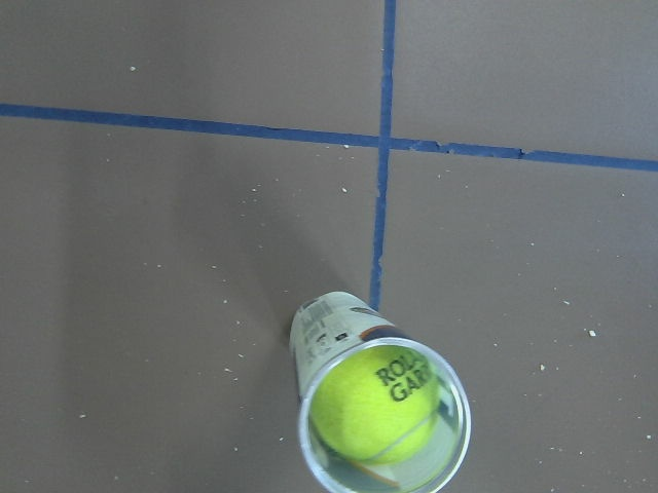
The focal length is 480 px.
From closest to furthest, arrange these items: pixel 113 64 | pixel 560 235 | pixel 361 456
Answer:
pixel 361 456 < pixel 113 64 < pixel 560 235

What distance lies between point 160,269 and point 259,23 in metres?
0.227

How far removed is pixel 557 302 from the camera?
44.5cm

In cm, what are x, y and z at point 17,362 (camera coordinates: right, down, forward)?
(-25.9, 9.4, 39.7)

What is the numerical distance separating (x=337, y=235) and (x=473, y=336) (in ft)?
0.509

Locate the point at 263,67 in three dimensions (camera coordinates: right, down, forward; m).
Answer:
(-0.057, -0.157, 0.411)

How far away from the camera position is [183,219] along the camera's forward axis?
1.340 ft

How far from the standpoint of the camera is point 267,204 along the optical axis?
415 millimetres

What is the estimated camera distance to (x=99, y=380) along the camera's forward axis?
0.404 m

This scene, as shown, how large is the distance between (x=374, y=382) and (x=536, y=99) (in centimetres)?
32.5

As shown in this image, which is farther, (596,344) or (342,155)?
(596,344)

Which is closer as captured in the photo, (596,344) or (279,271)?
(279,271)

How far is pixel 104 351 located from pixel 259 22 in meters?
0.311

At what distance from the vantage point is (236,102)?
41.0cm

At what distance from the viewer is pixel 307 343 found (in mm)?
275

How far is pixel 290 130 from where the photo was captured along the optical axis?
0.415 metres

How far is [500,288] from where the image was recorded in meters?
0.439

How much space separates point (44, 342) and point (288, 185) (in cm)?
24.3

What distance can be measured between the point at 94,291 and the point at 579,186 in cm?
44.2

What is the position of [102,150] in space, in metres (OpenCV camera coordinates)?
(-0.190, -0.083, 0.400)

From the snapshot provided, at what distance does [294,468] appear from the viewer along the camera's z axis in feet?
1.390

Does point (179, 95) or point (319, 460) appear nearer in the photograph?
point (319, 460)

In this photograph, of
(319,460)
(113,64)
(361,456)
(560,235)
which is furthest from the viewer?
(560,235)
